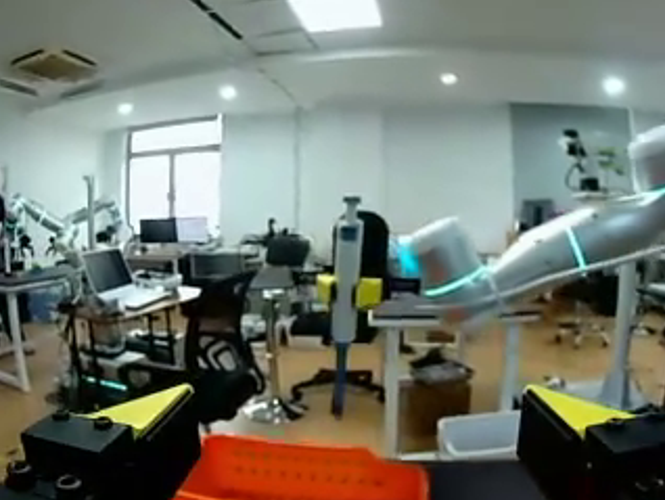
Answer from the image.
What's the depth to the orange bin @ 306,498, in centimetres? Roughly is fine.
53 centimetres
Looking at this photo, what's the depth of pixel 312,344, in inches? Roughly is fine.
149 inches
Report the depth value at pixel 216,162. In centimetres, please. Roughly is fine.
560 centimetres
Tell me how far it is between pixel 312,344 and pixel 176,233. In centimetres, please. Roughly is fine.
290 centimetres
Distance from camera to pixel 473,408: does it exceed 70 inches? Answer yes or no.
yes
